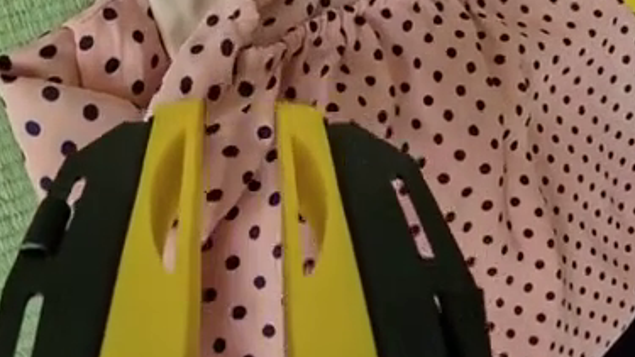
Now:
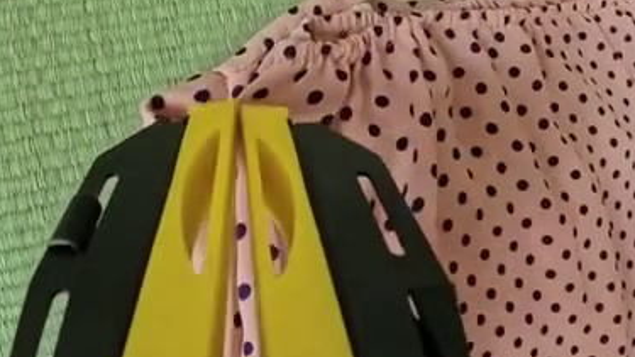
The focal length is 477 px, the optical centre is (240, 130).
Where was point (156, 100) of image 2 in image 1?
[3, 61]
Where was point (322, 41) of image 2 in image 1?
moved
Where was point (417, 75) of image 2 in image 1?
moved
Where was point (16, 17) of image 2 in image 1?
out of view
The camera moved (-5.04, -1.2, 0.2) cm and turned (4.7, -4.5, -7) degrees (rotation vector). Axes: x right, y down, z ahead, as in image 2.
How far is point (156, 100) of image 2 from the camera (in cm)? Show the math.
In image 1: (3, 61)
Lens distortion: too large to triangulate
Depth by eye ≈ 19.8 cm
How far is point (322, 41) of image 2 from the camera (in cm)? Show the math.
In image 1: it moved, so can't triangulate
Depth by eye ≈ 23.2 cm
